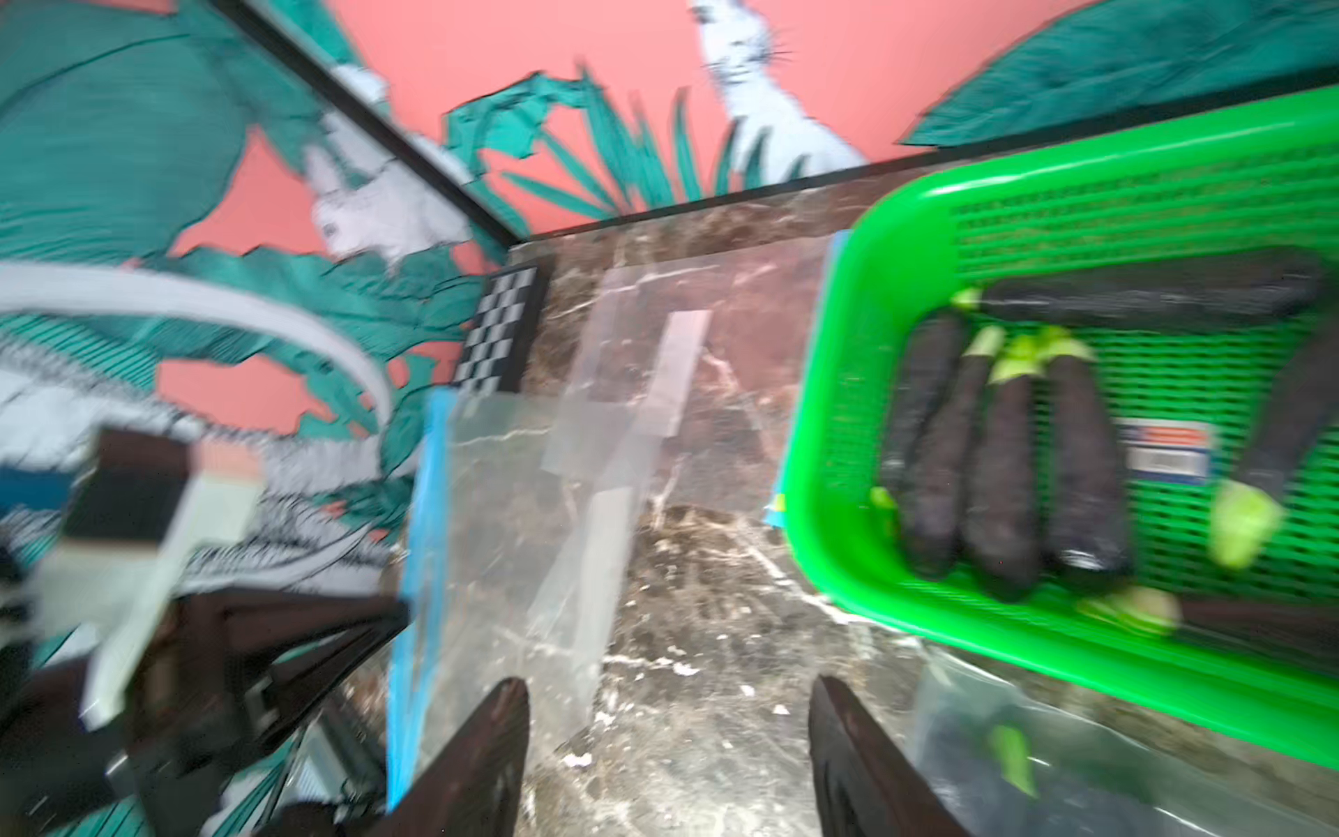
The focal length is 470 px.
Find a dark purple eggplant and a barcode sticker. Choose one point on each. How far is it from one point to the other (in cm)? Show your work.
Dark purple eggplant: pixel (1090, 538), depth ~ 24.8 cm
Barcode sticker: pixel (1169, 448), depth ~ 26.9 cm
Offset in the image plane ~ 7.8 cm
Depth offset = 26.9 - 24.8 = 2.1 cm
Distance = sqrt(offset in the image plane**2 + depth offset**2) = sqrt(7.8**2 + 2.1**2) = 8.1 cm
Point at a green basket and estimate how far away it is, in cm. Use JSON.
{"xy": [1215, 181], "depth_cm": 24.0}
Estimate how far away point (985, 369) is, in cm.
31.4
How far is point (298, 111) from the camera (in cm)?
61.8
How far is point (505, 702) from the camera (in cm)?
8.4
